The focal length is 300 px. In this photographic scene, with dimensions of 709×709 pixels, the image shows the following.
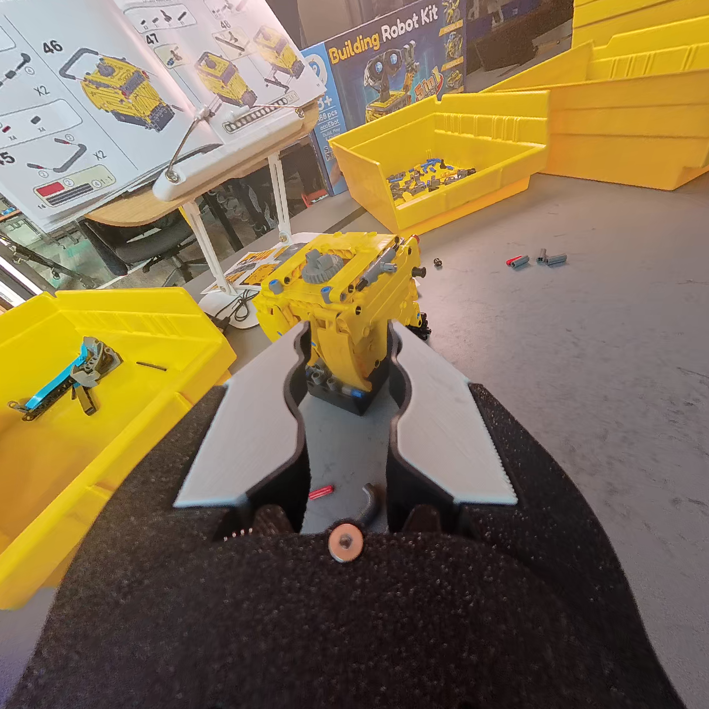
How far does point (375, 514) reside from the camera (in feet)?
0.59

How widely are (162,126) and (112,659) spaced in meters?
0.36

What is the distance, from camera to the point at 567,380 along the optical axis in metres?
0.20

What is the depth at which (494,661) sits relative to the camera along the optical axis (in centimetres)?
4.0

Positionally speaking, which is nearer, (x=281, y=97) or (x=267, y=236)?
(x=281, y=97)

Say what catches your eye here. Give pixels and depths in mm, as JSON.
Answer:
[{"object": "red pin", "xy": [320, 493], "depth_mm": 195}, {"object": "instruction booklet", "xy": [115, 96], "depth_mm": 247}, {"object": "yellow bin", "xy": [76, 403], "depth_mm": 350}, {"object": "kit box", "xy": [387, 69], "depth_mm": 531}, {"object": "yellow brick-built model", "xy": [341, 291], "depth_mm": 167}, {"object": "grey table", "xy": [575, 383], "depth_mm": 200}]

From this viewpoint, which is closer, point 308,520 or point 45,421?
point 308,520

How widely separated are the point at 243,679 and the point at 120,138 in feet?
1.17

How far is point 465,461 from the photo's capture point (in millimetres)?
71

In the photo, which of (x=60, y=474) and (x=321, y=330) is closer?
(x=321, y=330)

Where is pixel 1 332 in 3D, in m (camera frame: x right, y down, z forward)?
(-0.408, -0.025, 0.344)

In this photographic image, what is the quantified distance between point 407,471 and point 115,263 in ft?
9.21

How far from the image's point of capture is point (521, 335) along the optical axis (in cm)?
24.2

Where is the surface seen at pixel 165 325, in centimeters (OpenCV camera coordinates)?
(-18.6, -2.8, 29.4)

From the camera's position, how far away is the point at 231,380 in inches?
3.78

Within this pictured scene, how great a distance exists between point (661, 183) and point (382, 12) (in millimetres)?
565

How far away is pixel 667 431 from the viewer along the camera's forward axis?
16.6 centimetres

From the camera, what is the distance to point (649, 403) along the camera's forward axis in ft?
0.59
